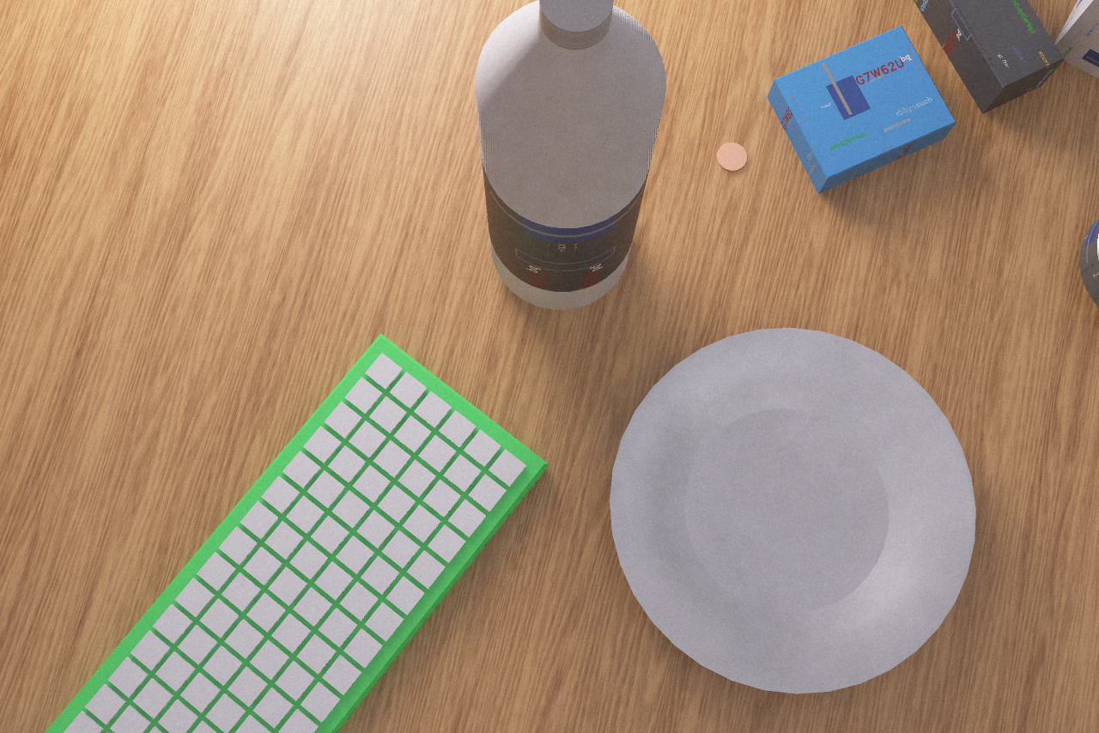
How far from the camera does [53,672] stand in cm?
77.2

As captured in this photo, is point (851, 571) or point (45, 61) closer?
point (851, 571)

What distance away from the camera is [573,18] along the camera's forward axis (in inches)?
20.88

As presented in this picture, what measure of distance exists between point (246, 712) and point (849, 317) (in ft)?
1.416

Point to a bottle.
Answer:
[567, 145]

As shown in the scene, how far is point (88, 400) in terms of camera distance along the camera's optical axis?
0.809 metres

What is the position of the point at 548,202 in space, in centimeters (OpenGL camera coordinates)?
(-0.1, 7.9, -64.0)

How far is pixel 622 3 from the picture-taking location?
873 mm

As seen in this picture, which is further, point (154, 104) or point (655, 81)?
point (154, 104)

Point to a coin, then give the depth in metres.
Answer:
[731,157], 0.848 metres

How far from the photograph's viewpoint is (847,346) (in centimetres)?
79.9

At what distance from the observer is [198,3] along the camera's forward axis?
869 millimetres

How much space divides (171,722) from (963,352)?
0.521 m

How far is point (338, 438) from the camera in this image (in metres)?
0.791

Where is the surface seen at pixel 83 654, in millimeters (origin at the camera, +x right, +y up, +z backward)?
(-272, -168, -775)

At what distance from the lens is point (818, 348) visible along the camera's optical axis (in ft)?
2.630

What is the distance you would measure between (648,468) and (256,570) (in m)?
0.237

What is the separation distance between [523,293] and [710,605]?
0.716 feet

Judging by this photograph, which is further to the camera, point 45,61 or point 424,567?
point 45,61
